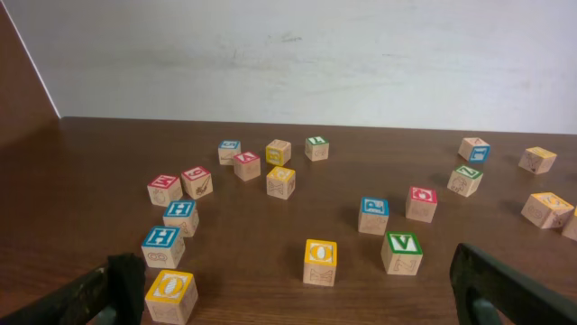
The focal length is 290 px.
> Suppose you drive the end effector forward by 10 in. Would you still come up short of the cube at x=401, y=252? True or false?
false
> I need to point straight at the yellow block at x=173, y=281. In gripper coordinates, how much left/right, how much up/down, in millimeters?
left by 101 mm; down by 134 mm
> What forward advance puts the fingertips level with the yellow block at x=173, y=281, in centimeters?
11.3 cm
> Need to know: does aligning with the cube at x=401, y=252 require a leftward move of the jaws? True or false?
false
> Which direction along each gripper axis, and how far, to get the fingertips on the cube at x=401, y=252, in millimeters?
right by 111 mm; down by 134 mm; forward by 149 mm
